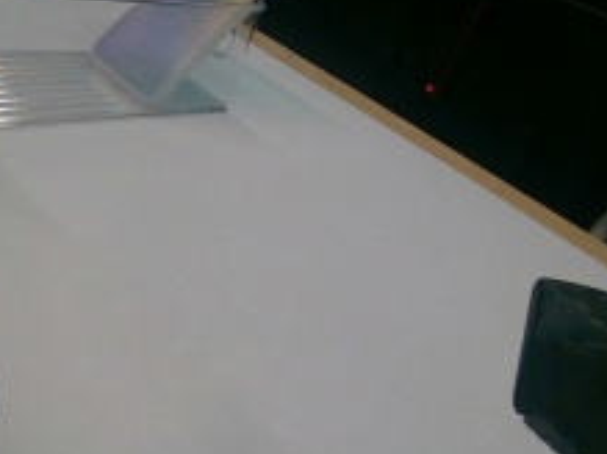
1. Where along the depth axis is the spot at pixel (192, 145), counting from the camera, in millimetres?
361
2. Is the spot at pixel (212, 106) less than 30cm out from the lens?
No.
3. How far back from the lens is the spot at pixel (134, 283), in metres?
0.239
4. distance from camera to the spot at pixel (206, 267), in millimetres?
267
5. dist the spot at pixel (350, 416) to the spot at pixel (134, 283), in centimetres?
10.0
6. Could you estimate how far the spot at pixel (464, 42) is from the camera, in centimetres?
183.7
